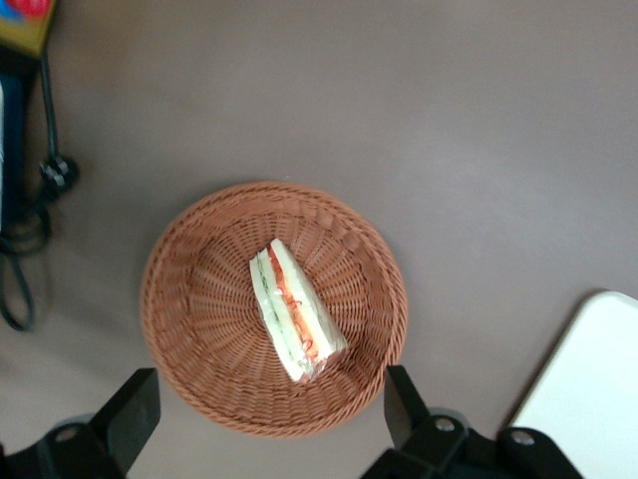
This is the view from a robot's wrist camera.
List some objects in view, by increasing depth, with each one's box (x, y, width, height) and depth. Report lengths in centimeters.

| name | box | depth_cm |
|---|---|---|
| wrapped sandwich | [250, 239, 97, 144] | 36.2 |
| black power cable | [0, 49, 79, 282] | 46.4 |
| brown wicker basket | [142, 182, 266, 255] | 47.4 |
| white board | [512, 291, 126, 188] | 47.7 |

